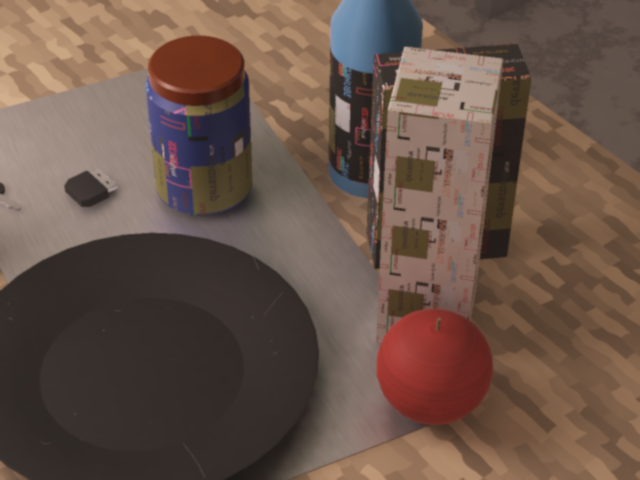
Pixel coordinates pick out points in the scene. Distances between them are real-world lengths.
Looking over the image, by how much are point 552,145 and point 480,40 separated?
1.617m

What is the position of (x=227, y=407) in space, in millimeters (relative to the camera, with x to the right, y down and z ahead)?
(-63, 114, 954)

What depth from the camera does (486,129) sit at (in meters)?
0.854

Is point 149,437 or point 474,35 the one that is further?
point 474,35

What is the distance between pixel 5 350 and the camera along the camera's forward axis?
97.9 cm

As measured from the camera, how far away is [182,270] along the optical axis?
3.408 ft

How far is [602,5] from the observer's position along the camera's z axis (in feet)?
9.320

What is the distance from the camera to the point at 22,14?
130.0 centimetres

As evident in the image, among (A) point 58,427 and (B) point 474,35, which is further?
(B) point 474,35

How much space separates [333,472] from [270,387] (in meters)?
0.076

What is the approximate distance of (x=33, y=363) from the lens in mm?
979

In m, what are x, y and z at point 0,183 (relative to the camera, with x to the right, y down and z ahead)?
(-0.255, -0.045, 1.121)

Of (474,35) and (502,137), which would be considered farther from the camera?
(474,35)

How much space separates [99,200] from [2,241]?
0.271 feet

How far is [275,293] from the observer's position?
1014mm

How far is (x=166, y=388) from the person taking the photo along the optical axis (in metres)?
0.966

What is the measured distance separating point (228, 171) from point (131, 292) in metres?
0.120
